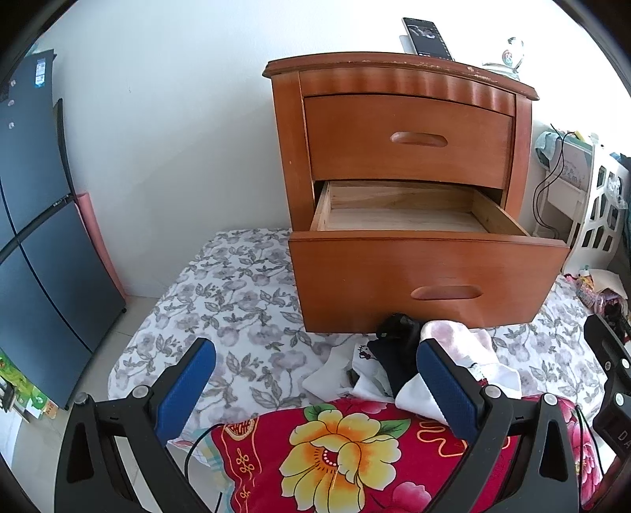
the red flowered quilt at (339,454) distance to camera (millimeters): 154
the spot at pixel (130,298) depth value (millimeters): 1295
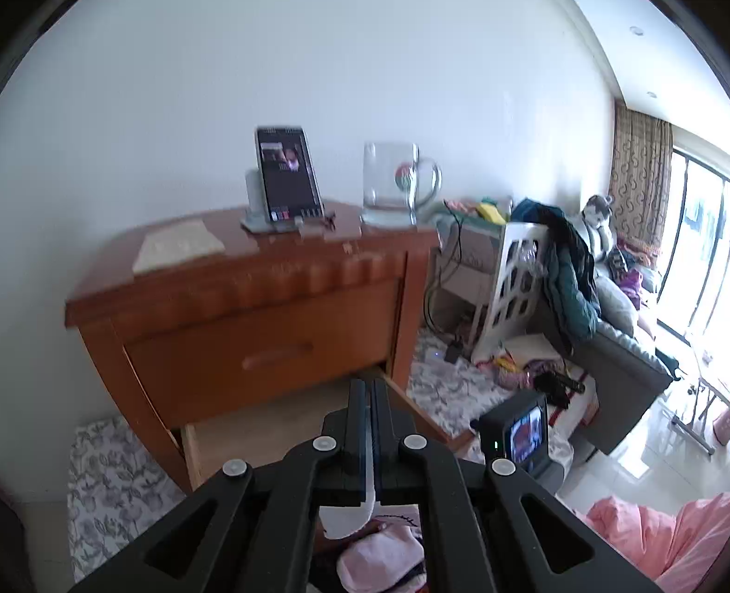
the spot at pixel (383,334) distance to camera (millimeters): 444
the nightstand at (252,310) depth value (millimeters): 307
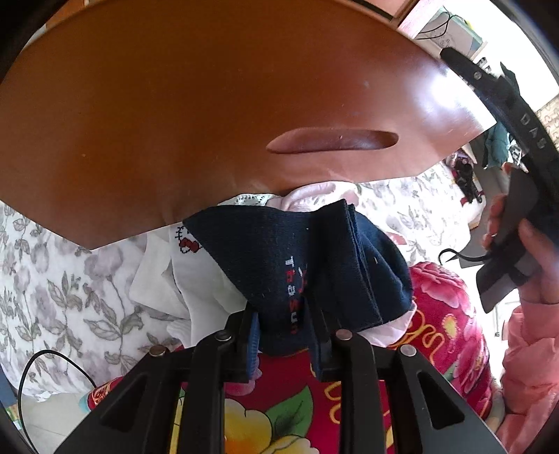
the red floral blanket at (450,314) distance to camera (millimeters): 142
the spot at pixel (329,394) depth value (millimeters): 102
